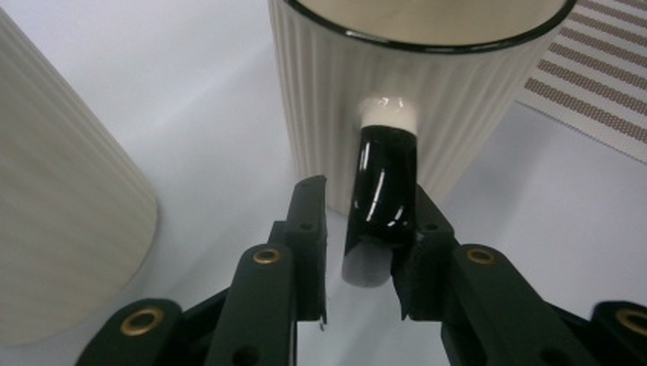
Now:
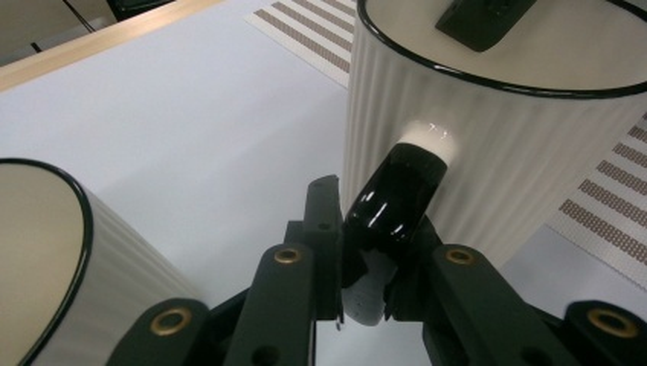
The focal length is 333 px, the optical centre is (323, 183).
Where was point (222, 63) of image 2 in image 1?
out of view
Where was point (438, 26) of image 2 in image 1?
moved
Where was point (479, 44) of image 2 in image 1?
moved
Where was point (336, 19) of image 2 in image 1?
out of view
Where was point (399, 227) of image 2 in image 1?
on the gripper
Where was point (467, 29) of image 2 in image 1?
moved
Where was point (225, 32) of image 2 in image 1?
out of view
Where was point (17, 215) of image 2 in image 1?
out of view
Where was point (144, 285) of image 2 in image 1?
[71, 112]
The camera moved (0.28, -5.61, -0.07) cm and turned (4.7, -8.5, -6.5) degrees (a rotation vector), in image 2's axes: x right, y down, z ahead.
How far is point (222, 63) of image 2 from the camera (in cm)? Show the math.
In image 1: out of view, so can't triangulate
Estimated depth ≈ 30.6 cm
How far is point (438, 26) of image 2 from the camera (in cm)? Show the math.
In image 1: it moved, so can't triangulate
Estimated depth ≈ 12.9 cm
